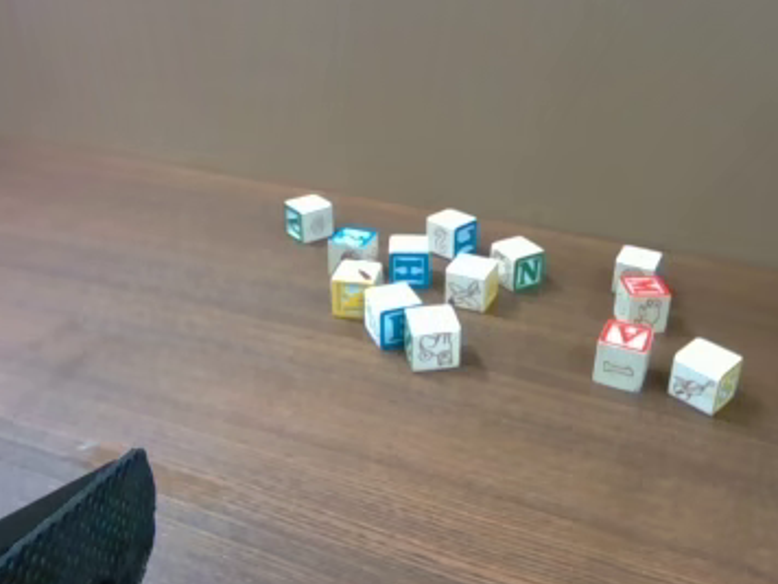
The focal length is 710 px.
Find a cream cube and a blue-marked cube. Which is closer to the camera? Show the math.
Cream cube: at (704, 381), depth ≈ 41.5 cm
Blue-marked cube: at (394, 298), depth ≈ 46.5 cm
Comparison: 41.5 < 46.5
Closer: cream cube
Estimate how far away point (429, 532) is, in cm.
33.0
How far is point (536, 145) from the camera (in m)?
0.624
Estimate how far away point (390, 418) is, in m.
0.401
